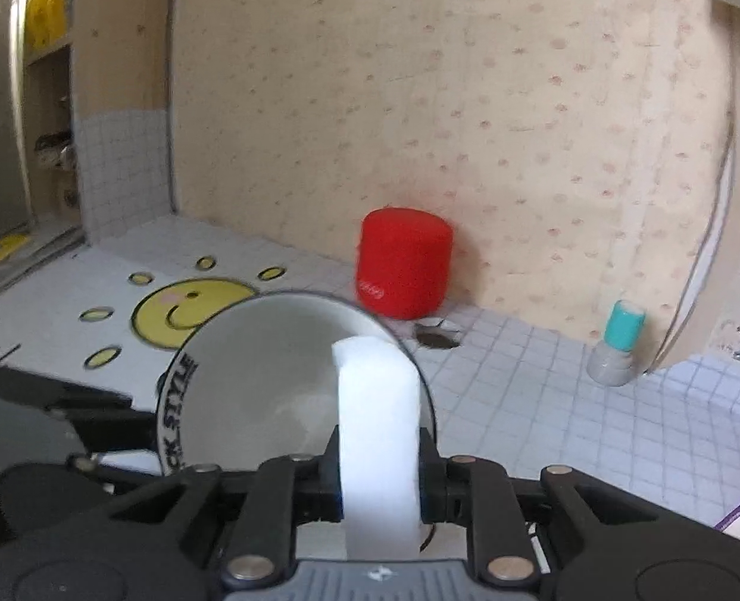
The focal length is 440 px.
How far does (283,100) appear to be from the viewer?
41.7 centimetres

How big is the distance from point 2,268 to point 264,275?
346 mm

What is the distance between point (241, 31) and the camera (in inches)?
15.74

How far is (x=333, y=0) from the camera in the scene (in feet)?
1.120

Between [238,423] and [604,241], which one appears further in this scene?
[604,241]

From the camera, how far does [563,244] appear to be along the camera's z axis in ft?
1.125

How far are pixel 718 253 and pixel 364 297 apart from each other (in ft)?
0.970

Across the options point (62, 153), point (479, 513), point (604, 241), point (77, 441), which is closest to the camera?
point (479, 513)

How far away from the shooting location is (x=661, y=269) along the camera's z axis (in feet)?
0.990

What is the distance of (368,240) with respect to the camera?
364mm

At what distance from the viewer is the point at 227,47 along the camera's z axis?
1.368 feet

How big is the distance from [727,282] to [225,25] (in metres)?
0.542

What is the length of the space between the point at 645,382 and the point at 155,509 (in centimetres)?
36.7

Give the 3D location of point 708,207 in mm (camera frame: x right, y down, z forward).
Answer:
(255, -76, 259)

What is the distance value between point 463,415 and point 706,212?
0.244m

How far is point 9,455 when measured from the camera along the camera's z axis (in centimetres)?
10.0

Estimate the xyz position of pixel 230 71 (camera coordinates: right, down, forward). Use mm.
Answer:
(-156, -259, 431)

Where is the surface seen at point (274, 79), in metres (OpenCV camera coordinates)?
(-0.099, -0.230, 0.411)

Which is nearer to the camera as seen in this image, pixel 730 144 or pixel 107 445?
pixel 107 445

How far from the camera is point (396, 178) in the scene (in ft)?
1.306

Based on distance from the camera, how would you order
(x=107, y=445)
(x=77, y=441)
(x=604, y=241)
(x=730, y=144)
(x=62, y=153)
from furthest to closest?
(x=62, y=153) → (x=604, y=241) → (x=730, y=144) → (x=107, y=445) → (x=77, y=441)

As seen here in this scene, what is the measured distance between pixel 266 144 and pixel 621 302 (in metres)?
0.381

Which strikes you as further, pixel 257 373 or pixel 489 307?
pixel 489 307
